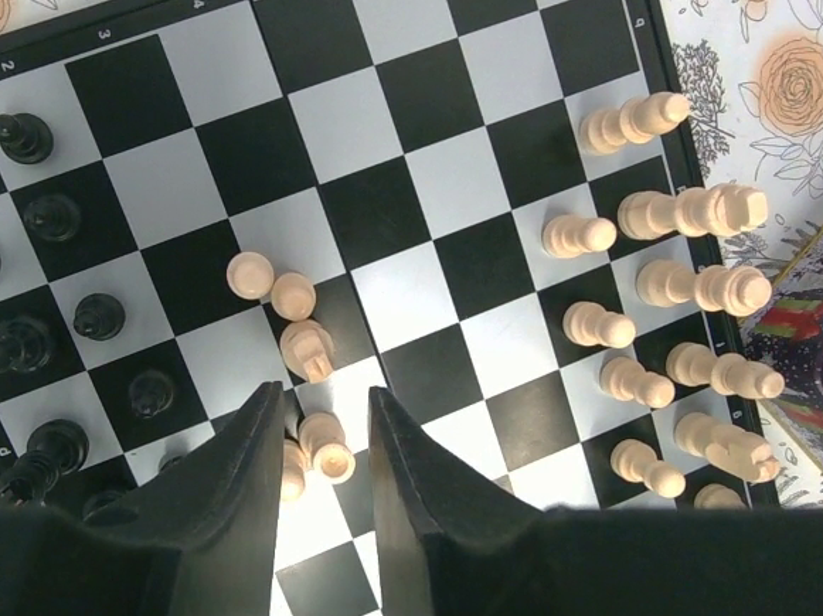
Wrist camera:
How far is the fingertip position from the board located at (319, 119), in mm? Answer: 104 millimeters
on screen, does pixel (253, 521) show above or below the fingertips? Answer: below
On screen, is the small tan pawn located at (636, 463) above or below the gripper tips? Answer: below
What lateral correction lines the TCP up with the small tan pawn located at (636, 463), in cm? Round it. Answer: right 12 centimeters
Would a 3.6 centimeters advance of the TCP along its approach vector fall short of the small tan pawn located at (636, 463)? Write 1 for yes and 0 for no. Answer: 0
